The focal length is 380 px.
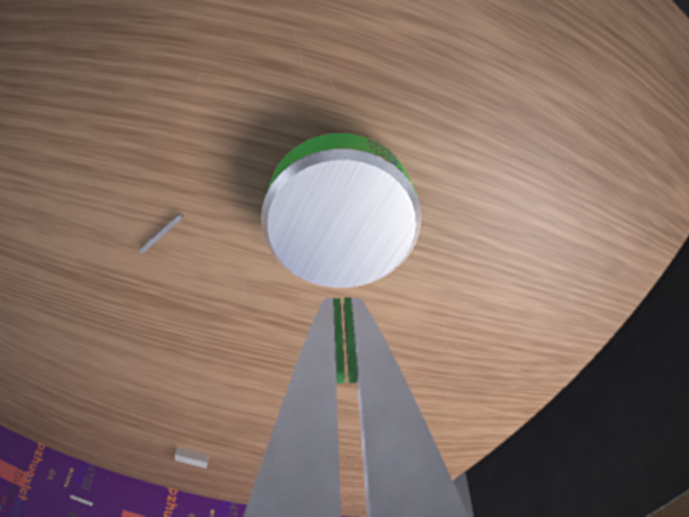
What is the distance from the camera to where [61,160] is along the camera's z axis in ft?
0.642

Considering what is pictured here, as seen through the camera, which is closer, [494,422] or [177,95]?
[177,95]

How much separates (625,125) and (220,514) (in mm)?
733

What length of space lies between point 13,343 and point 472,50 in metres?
0.503

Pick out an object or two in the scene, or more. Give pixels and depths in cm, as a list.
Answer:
- block (191, 457): 41.7 cm
- can (340, 211): 19.0 cm

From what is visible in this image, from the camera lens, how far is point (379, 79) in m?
0.184

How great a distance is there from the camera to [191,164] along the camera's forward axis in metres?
0.206

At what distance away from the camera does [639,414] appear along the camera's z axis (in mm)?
405

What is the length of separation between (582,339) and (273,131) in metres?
0.329

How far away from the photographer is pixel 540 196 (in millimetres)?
226

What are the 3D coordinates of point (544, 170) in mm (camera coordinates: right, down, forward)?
(128, -56, 215)

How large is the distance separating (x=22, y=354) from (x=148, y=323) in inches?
8.49

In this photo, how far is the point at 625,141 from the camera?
0.201 metres

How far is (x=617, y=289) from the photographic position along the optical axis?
0.916ft

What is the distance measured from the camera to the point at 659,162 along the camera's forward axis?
209 mm

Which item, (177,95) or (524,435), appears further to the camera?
(524,435)

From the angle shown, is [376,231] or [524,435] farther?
[524,435]

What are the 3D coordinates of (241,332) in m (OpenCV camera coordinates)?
(-0.081, 0.059, 0.289)
